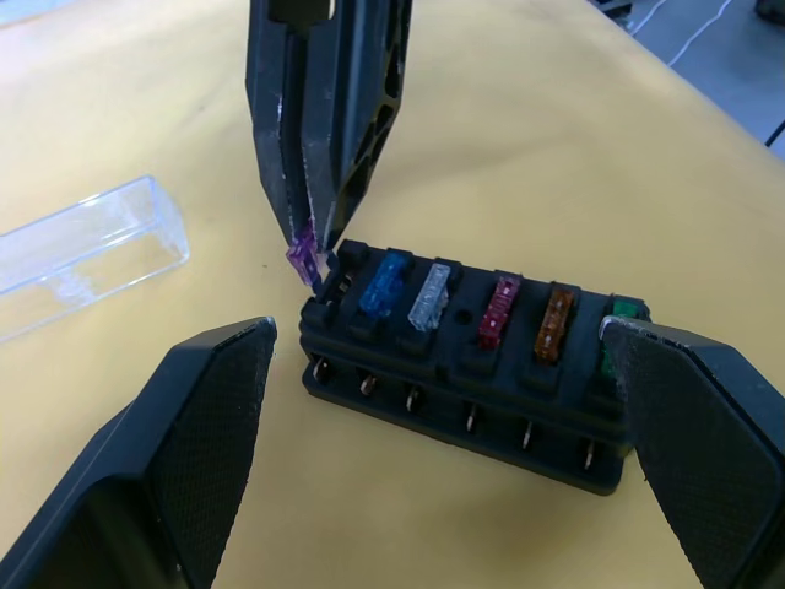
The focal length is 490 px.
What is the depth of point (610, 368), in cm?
11.4
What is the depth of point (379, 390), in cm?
14.3
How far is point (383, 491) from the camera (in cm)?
12.9
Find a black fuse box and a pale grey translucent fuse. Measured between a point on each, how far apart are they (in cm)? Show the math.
Black fuse box: pixel (548, 420), depth ≈ 11.7 cm
Pale grey translucent fuse: pixel (429, 306), depth ≈ 13.1 cm
Difference in the image plane ≈ 3.9 cm
Depth difference = 13.1 - 11.7 = 1.4 cm
Distance = sqrt(difference in the image plane^2 + depth difference^2) = sqrt(3.9^2 + 1.4^2) = 4.1 cm
